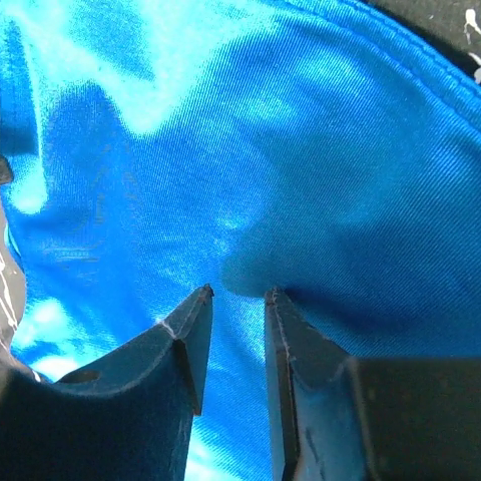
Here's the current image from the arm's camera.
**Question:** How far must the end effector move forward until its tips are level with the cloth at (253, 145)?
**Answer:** 2.0 cm.

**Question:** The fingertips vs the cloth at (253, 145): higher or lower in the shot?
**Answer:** Lower.

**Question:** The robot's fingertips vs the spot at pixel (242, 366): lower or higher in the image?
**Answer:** Higher.

